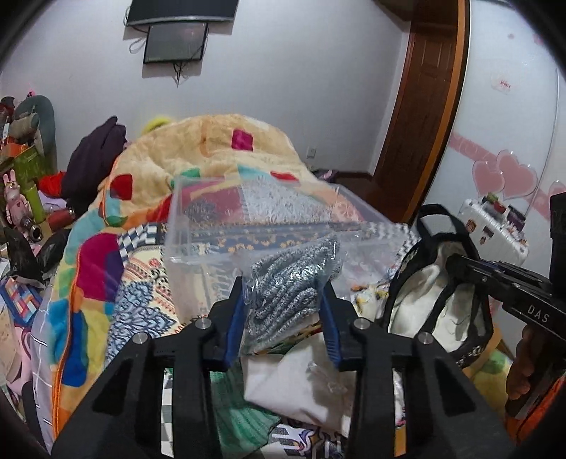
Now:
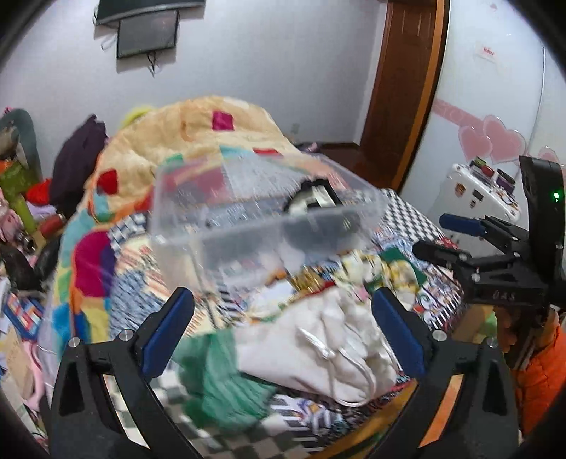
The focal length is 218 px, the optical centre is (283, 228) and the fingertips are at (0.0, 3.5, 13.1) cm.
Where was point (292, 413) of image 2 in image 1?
[292, 442]
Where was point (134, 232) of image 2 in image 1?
[144, 242]
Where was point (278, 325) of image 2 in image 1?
[290, 358]
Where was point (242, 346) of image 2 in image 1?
[251, 377]
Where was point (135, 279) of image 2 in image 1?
[140, 289]
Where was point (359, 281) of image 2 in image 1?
[371, 318]
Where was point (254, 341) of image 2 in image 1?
[264, 372]
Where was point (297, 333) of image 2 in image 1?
[309, 367]
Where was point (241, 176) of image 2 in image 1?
[258, 199]
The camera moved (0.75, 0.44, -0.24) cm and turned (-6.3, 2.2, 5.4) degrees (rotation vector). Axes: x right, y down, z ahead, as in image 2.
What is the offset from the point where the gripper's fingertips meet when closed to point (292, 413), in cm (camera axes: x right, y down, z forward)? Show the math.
Match in image 1: (292, 442)
Lens distortion: too large to triangulate
Estimated depth ≈ 11.2 cm
Right of the camera ≈ 0.6 cm
Down from the camera ≈ 13.1 cm
Offset = (right, down, depth) - fingertips = (0.6, 13.1, 11.2) - (0.0, 3.5, 13.1) = (0.6, 9.6, -1.9) cm
Would the fingertips close on that exact spot? no
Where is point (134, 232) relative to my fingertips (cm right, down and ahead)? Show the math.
Match in image 1: (144, 242)
Lens distortion: too large to triangulate
Estimated depth ≈ 24.2 cm
Right of the camera ≈ -20.0 cm
Down from the camera ≈ 0.6 cm
Offset = (right, down, depth) - fingertips = (-20.0, 0.6, 24.2) - (0.0, 3.5, 13.1) = (-20.0, -2.9, 11.1) cm
Would the fingertips close on that exact spot? no
